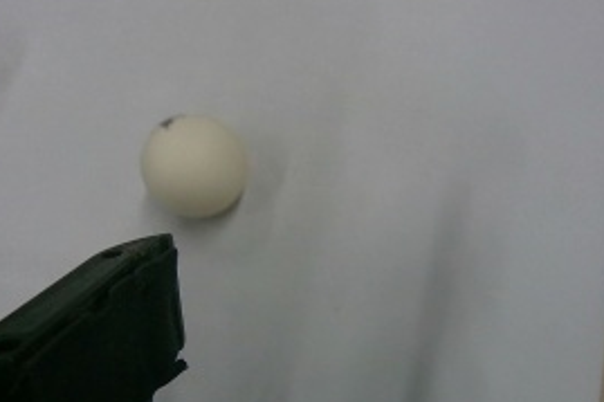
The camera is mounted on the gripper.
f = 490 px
Could you tell me the width of the white ping-pong ball at column 194, row 156 in m? Digits only.
0.037
What distance separates the white ping-pong ball at column 194, row 156 from the camera in m? Digits only.
0.178
